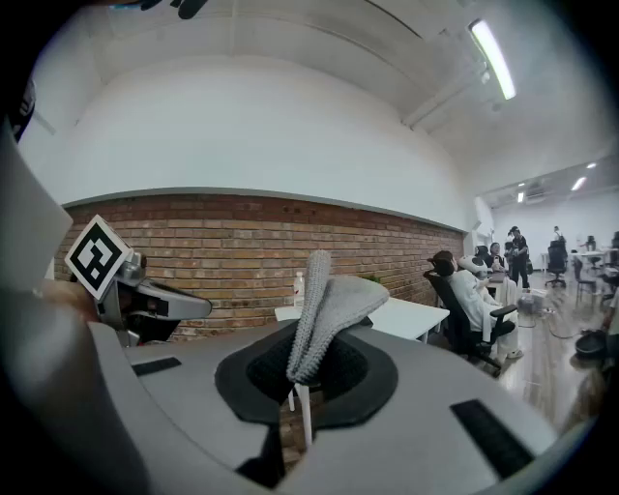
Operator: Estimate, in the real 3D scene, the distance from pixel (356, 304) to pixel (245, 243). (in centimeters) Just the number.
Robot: 85.6
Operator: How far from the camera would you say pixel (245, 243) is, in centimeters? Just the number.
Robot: 83.4
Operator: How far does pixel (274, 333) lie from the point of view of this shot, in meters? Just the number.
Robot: 0.077
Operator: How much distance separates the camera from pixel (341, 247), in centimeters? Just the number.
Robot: 105.5
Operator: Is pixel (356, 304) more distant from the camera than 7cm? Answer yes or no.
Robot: yes
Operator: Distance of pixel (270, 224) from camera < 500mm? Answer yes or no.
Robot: no
